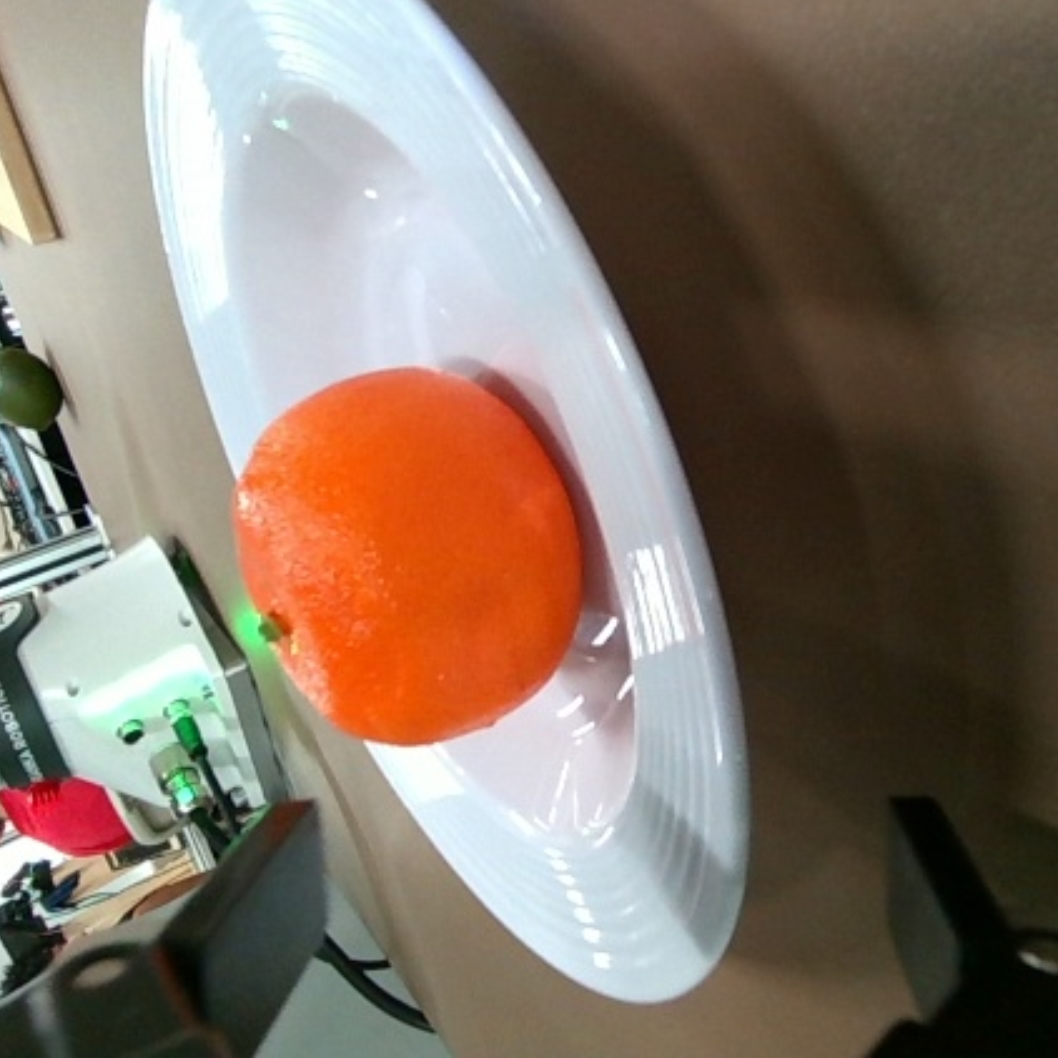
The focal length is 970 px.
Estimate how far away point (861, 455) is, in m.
0.136
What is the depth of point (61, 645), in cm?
64.2
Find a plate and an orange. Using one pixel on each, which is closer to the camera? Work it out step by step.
Plate: at (359, 211), depth ≈ 20.8 cm
Orange: at (404, 520), depth ≈ 17.0 cm
Compare the depths: 17.0 < 20.8
Answer: orange
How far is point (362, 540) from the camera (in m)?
0.168
